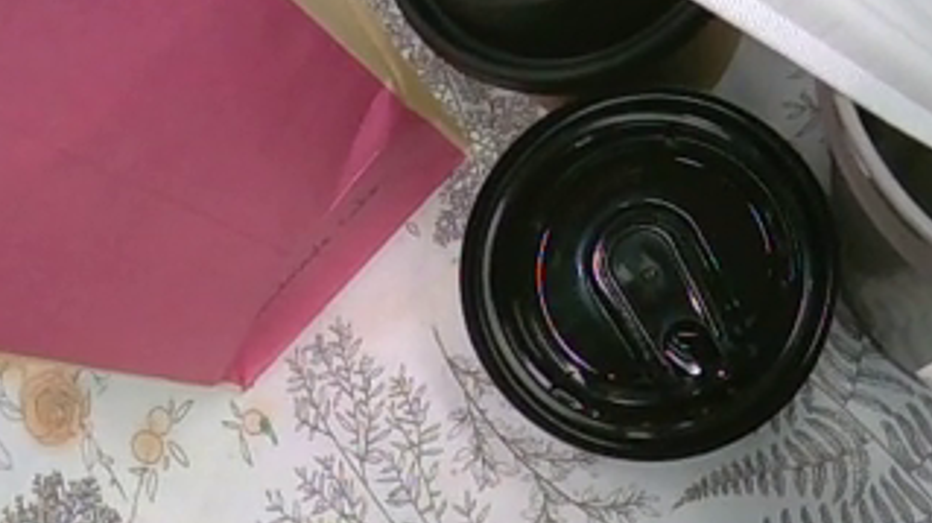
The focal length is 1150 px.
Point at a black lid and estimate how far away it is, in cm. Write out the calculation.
Pixel: (647, 246)
Opposite edges: (463, 274), (834, 274)
Size in pixels = 834 - 463 = 371 px
Physical size ≈ 8.8 cm
Distance = focal length * physical size / size in pixels = 1150 * 8.8 / 371 = 27.3 cm
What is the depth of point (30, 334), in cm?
27.1
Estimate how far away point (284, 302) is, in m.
0.35
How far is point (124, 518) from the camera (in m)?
0.40
